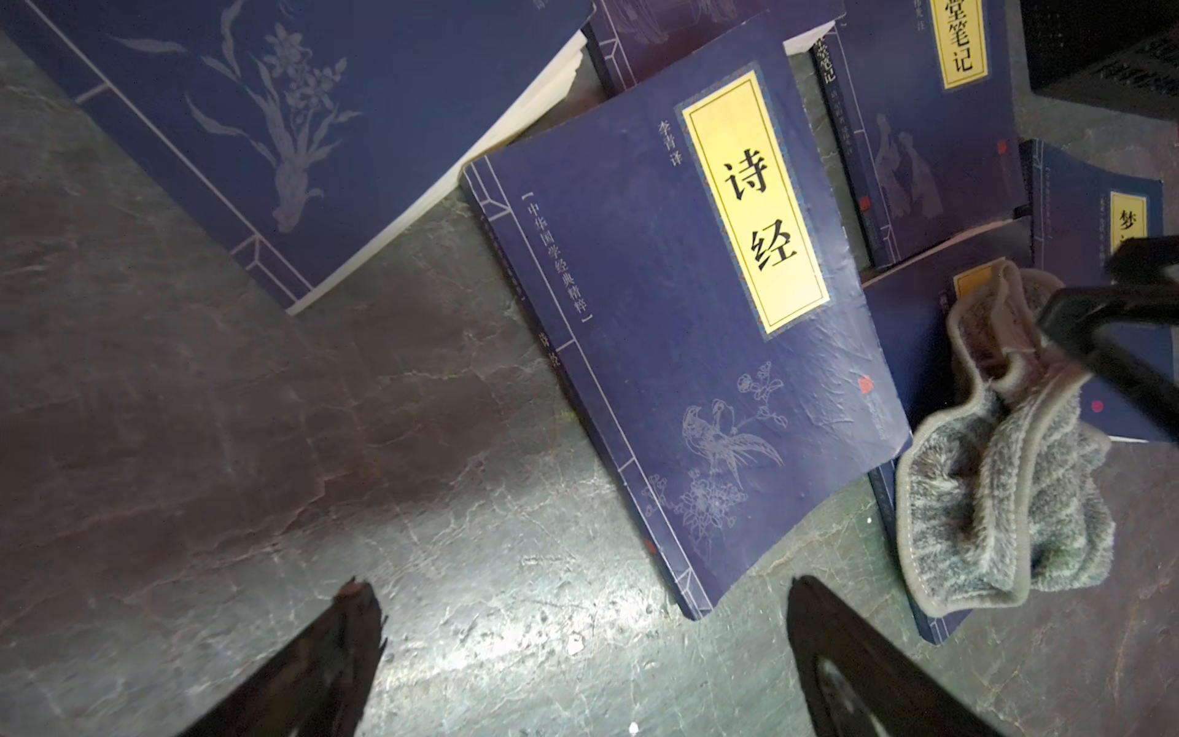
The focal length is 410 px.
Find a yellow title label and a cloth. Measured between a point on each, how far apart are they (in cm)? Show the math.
Yellow title label: pixel (731, 131), depth ≈ 16.6 cm
Cloth: pixel (1004, 523), depth ≈ 19.4 cm
Gap in the image plane ≈ 21.0 cm
Depth gap = 19.4 − 16.6 = 2.8 cm
Distance = √(gap in the image plane² + depth gap²) = √(21.0² + 2.8²) = 21.2 cm
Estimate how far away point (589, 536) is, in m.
0.167
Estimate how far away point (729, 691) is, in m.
0.186
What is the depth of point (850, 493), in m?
0.221
